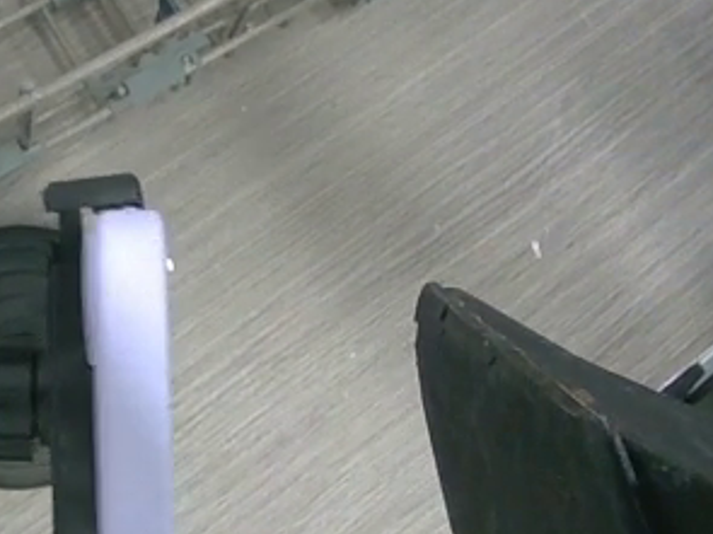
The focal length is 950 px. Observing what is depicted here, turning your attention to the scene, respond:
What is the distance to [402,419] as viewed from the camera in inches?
18.27

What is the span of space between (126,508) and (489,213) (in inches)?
13.95

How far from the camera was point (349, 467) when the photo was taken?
453 mm

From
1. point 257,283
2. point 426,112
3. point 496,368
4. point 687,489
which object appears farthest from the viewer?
point 426,112

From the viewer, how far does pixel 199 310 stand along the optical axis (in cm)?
43.0

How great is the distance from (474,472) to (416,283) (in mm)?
344

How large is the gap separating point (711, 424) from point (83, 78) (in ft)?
0.678

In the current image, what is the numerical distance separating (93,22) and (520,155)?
22.2 centimetres

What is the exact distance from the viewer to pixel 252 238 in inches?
17.37

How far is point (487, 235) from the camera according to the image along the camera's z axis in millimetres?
485

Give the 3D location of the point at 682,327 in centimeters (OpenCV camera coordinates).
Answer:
(16.4, 3.0, 52.3)

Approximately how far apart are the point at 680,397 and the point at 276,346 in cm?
21.5

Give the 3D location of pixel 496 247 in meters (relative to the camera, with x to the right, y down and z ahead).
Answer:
(0.067, -0.010, 0.487)

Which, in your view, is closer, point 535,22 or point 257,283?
point 257,283

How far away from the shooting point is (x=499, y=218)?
19.22 inches

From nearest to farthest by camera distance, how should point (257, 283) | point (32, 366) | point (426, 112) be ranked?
point (32, 366) < point (257, 283) < point (426, 112)

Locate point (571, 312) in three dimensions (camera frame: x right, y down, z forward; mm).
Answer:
(105, 22, 500)

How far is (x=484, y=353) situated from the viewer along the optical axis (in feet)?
0.397

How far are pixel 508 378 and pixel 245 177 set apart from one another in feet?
1.113

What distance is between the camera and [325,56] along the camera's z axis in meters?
0.459

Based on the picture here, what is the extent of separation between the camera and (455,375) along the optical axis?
0.440 feet

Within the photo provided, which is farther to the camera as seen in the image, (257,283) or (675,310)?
(675,310)

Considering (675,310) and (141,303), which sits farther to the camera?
(675,310)
